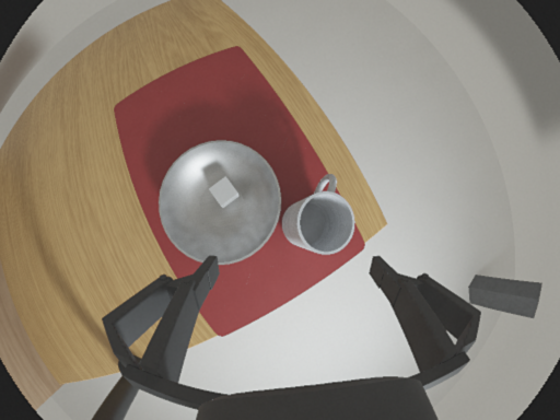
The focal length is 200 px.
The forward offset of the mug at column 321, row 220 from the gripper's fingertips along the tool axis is 19.7 cm.
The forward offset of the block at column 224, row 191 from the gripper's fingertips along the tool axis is 15.7 cm.
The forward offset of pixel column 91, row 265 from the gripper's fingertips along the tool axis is 9.5 cm.
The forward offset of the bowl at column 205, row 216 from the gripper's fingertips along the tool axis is 16.8 cm.
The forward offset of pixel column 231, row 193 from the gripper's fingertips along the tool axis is 15.8 cm.
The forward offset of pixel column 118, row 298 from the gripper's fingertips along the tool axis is 8.7 cm.
